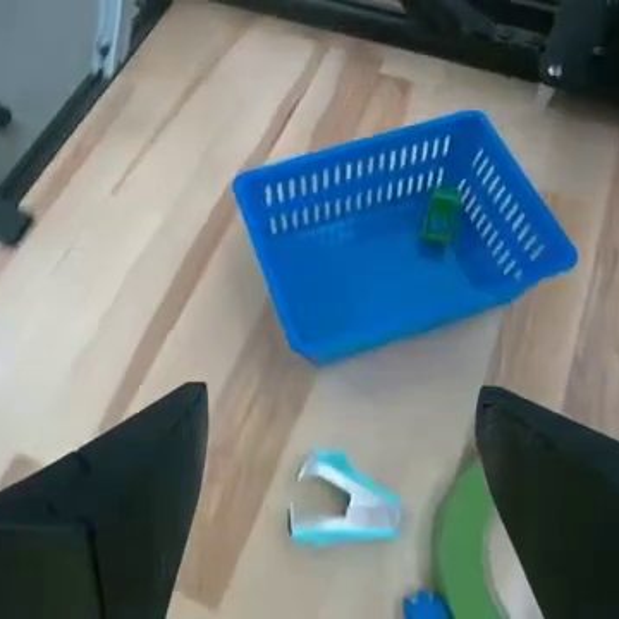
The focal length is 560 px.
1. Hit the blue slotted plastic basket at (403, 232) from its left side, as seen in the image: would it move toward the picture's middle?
No
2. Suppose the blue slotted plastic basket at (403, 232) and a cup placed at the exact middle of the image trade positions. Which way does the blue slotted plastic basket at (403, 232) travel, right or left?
Left
